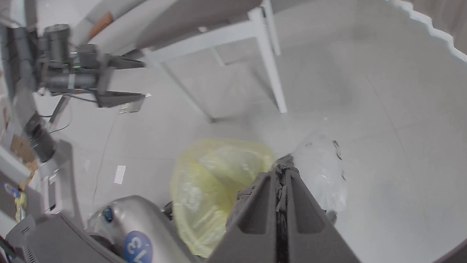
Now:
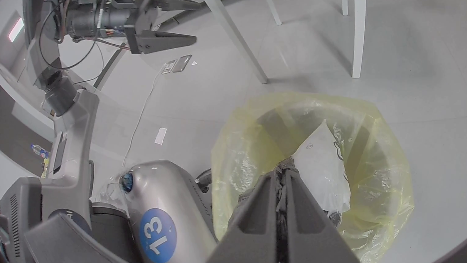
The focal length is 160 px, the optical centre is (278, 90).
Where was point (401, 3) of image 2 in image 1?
[327, 40]
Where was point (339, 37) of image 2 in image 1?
[272, 77]
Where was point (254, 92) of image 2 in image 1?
[203, 131]
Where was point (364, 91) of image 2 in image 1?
[291, 123]
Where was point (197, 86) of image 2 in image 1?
[152, 126]
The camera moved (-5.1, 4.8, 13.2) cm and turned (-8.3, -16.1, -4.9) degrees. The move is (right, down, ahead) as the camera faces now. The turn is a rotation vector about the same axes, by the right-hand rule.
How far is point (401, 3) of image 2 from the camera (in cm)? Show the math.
Same point in image 1: (327, 40)
Lens distortion: too large to triangulate
Depth by eye ≈ 59.9 cm
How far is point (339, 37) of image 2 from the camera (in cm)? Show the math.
Same point in image 1: (272, 77)
Lens distortion: too large to triangulate
Depth by eye ≈ 60.7 cm
